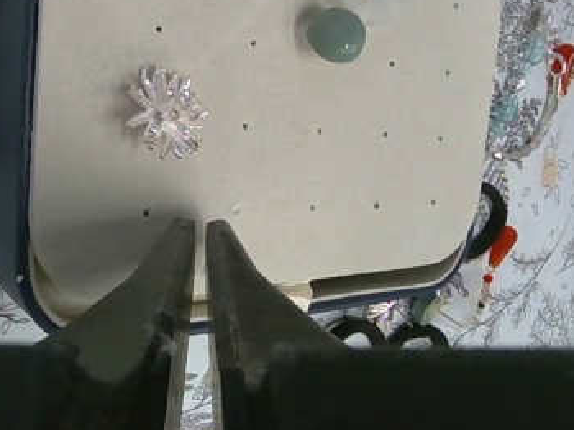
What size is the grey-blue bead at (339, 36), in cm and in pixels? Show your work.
Real size ≈ 1.4 cm
Edge pixels: (312, 23), (362, 48)
Size in the image = √((362 − 312)² + (48 − 23)²) = 56 px
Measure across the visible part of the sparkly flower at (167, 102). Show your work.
Real size ≈ 1.6 cm
Edge pixels: (156, 147), (174, 75)
Size in the image = √((174 − 156)² + (147 − 75)²) = 74 px
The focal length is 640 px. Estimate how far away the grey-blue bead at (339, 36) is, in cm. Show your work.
Depth = focal length × real size / size in the image = 640 × 1.4 / 56 = 16.0 cm
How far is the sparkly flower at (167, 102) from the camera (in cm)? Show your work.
Depth = focal length × real size / size in the image = 640 × 1.6 / 74 = 13.8 cm
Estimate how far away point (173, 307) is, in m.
0.097
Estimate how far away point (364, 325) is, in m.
0.234
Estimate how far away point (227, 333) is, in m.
0.084
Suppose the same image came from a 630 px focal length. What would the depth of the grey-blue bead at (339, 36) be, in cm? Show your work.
Depth = focal length × real size / size in the image = 630 × 1.4 / 56 = 15.8 cm
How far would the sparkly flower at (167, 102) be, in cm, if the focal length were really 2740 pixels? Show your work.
Depth = focal length × real size / size in the image = 2740 × 1.6 / 74 = 59.2 cm
